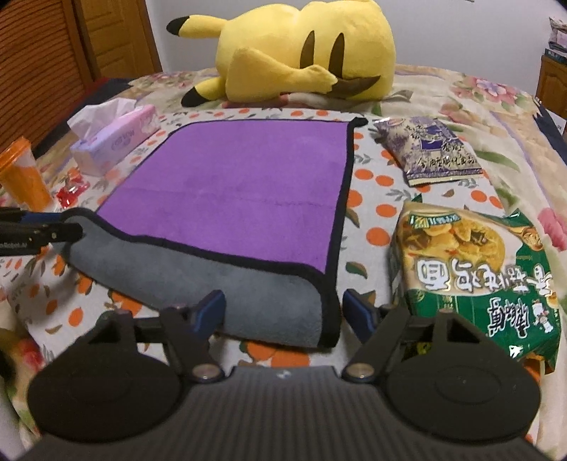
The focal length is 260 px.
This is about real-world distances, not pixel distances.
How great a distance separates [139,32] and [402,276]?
2067 mm

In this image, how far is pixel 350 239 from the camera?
0.707 feet

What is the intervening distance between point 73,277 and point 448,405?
312 millimetres

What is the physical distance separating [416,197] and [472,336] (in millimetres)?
203

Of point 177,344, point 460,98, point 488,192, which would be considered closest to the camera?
point 177,344

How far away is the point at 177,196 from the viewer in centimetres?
27.4

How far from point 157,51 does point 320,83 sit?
1.79 meters

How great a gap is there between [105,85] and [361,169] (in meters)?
0.95

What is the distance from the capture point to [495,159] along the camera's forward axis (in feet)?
0.98

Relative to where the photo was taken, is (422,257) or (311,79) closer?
(422,257)

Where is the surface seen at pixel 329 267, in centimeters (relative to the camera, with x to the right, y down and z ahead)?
(3.3, 2.7, 19.4)

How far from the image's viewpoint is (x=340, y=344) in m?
0.15

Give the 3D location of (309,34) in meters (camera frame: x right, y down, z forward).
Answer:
(0.046, -0.376, 0.394)

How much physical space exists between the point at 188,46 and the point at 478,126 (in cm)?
181.5

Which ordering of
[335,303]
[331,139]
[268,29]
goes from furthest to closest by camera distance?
1. [268,29]
2. [331,139]
3. [335,303]

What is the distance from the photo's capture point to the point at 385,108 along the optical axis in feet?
1.47

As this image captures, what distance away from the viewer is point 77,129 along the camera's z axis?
11.79 inches

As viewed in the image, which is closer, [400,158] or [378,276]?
[378,276]

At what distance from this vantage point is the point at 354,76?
0.41 meters

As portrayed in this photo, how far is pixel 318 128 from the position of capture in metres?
0.35

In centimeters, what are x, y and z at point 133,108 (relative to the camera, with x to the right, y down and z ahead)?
(-28.4, -23.1, 39.3)

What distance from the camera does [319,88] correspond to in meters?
0.42

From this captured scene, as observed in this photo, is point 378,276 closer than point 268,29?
Yes
